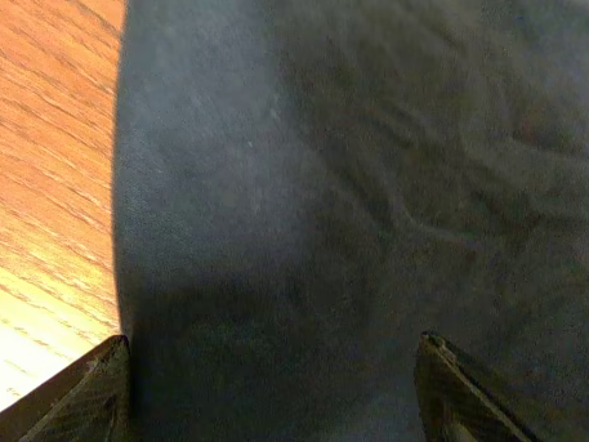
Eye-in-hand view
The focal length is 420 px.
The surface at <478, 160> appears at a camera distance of 0.151 m.
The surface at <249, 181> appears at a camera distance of 0.129 m.
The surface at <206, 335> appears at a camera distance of 0.120 m.
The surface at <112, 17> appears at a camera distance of 0.125 m.
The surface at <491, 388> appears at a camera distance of 0.074 m.
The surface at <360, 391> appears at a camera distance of 0.130 m.
